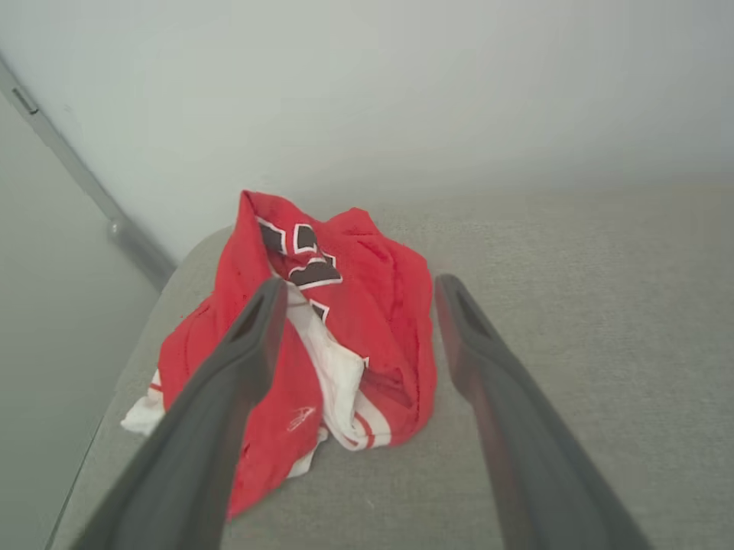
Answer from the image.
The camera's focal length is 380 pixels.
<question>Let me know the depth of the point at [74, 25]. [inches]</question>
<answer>16.2 inches</answer>
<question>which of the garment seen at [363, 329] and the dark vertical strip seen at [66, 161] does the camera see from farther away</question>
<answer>the dark vertical strip</answer>
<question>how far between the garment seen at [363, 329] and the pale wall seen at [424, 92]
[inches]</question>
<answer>13.6 inches</answer>
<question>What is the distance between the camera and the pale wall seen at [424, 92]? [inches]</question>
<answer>18.0 inches</answer>
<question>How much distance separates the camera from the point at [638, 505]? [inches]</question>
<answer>7.4 inches</answer>
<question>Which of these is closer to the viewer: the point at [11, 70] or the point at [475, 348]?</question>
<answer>the point at [475, 348]</answer>
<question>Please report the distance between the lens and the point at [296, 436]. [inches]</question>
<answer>8.2 inches</answer>
